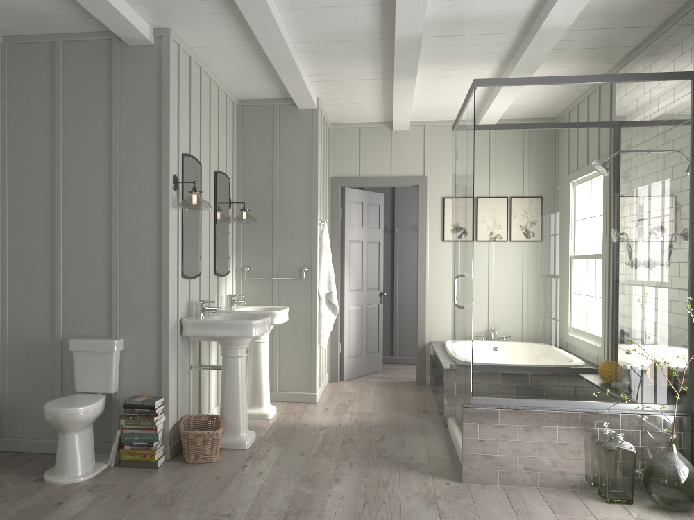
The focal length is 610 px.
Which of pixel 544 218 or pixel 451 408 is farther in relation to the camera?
pixel 451 408

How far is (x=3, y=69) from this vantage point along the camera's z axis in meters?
3.96

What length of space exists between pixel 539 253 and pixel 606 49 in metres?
1.78

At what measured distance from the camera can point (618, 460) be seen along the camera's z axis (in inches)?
132

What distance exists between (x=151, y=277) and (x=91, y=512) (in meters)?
1.46

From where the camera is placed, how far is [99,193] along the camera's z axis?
3.92 metres

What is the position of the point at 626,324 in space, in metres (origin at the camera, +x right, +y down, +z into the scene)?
(1.58, 0.37, 3.60)

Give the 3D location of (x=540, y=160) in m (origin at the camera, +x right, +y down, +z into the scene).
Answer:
(1.11, -0.57, 3.64)

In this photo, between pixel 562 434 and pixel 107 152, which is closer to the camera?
pixel 562 434

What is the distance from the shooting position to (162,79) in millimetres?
3877

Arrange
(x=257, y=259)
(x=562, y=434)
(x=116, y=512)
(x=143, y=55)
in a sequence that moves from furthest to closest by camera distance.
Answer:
(x=257, y=259) > (x=143, y=55) > (x=562, y=434) > (x=116, y=512)

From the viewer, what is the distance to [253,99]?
18.4ft

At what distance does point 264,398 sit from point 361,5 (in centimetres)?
307

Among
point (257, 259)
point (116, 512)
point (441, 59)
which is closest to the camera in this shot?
point (116, 512)

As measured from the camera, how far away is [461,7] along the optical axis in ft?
12.0

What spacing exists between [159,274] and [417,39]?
2210mm

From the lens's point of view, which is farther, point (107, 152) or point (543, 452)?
point (107, 152)

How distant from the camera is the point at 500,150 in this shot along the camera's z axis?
3651mm

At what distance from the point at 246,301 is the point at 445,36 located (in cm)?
287

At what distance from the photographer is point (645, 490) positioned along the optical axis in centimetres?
335

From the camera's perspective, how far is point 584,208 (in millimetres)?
3619

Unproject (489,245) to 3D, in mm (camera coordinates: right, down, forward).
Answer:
(829, -86, 3654)

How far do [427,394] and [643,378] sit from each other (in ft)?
8.89
